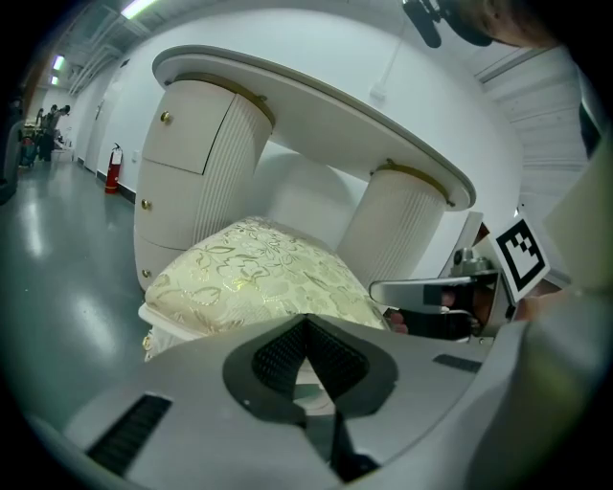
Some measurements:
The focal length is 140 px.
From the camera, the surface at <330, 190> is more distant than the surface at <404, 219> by 40.9 cm.
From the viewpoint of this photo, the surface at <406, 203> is 35.6 cm away.
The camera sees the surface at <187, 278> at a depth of 11.5 cm.
